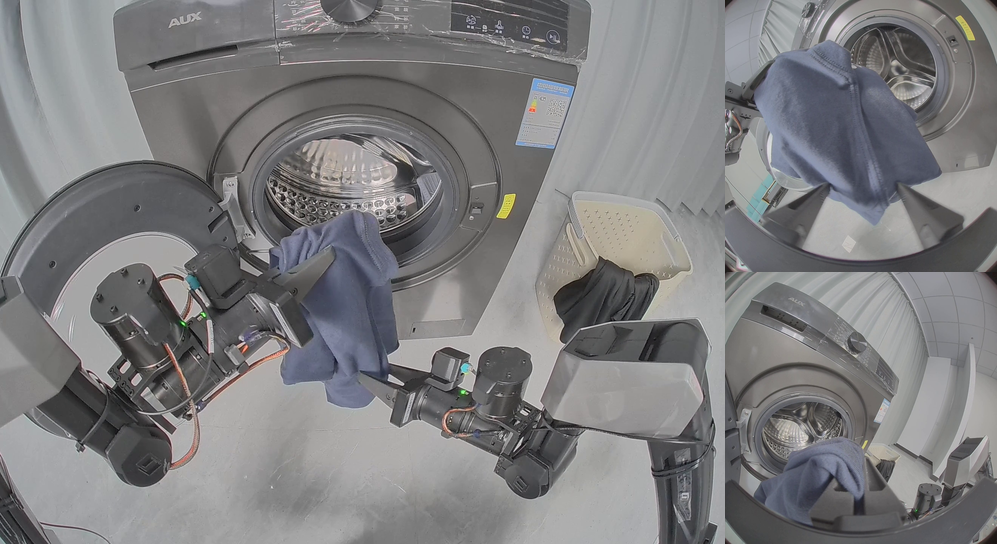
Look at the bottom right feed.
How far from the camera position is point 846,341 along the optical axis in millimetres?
205

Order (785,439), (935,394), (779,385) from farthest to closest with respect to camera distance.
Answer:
(935,394) > (785,439) > (779,385)

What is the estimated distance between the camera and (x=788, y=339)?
12.8 cm

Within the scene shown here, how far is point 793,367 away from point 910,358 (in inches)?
73.43

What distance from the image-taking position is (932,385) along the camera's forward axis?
2.018 metres

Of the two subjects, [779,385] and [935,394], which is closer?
[779,385]

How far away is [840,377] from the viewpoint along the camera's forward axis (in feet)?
0.793

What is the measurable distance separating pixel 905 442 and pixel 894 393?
7.130 ft

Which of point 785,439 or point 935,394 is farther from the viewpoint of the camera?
point 935,394

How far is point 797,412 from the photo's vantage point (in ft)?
1.442

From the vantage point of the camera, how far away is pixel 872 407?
0.357 m

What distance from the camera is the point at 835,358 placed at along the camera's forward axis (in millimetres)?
208

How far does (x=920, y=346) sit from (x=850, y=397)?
240.0 centimetres

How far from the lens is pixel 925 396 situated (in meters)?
2.064

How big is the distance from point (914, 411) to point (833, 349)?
2447mm

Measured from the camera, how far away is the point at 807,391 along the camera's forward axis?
0.202m

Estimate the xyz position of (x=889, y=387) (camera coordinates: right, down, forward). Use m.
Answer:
(0.117, -0.085, 0.369)

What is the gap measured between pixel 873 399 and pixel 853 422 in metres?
0.116

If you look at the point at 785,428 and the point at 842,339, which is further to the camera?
the point at 785,428

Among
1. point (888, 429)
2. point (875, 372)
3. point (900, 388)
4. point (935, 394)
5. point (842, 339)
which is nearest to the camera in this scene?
point (842, 339)

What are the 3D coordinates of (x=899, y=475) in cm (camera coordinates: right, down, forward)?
(53.1, 91.9, 103.6)

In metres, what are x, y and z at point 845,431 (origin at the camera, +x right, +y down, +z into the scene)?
(-0.057, 0.088, 0.334)

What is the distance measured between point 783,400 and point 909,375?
1901mm
